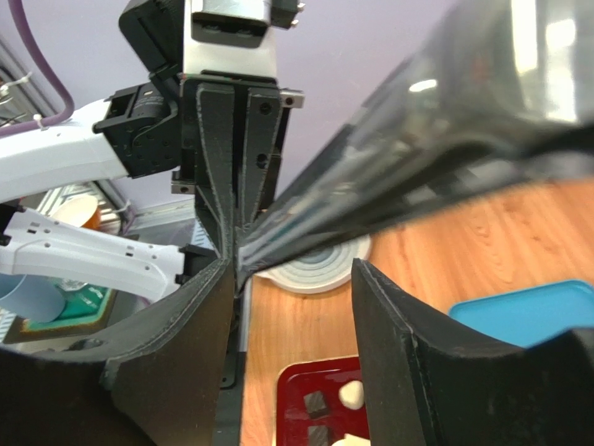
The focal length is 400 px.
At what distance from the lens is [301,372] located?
1.739ft

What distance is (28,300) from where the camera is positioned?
0.645 m

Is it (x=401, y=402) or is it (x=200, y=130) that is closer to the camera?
(x=401, y=402)

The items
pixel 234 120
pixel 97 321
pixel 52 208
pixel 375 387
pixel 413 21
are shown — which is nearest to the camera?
pixel 375 387

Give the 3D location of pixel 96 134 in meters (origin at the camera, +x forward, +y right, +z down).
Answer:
(0.331, -0.168, -0.074)

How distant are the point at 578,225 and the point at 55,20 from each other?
822 mm

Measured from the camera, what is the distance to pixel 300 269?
25.20 inches

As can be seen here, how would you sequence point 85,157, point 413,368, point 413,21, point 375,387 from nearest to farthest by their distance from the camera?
point 413,368 < point 375,387 < point 85,157 < point 413,21

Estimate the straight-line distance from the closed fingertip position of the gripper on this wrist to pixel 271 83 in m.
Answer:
0.148

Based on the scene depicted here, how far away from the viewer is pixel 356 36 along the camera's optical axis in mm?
604

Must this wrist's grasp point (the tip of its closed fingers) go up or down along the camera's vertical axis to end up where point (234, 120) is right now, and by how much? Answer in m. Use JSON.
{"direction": "up", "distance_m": 0.080}

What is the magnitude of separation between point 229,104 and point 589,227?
57.3 cm

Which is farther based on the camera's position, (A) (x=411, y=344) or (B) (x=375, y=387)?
(B) (x=375, y=387)

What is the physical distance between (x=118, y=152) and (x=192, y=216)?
47.3 cm

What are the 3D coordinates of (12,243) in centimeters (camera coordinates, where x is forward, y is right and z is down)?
(41.1, -29.9, 2.1)

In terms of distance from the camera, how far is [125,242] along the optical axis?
48.2 centimetres

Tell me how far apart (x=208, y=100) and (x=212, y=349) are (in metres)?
0.165

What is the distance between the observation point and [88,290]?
28.45 inches

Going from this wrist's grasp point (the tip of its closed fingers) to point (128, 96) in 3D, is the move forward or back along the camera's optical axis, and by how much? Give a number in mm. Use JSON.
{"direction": "forward", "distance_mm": 202}

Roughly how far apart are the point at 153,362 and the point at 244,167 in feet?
0.636

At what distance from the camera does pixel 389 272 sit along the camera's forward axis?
23.90 inches

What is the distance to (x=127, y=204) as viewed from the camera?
2.754 ft

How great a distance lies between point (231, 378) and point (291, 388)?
8.9 centimetres

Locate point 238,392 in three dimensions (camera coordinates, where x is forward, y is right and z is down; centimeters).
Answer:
(53.9, -7.9, 22.9)

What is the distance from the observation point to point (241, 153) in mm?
254

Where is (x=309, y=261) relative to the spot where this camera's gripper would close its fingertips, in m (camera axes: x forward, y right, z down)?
(0.498, 0.022, 0.045)

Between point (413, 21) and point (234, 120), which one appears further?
point (413, 21)
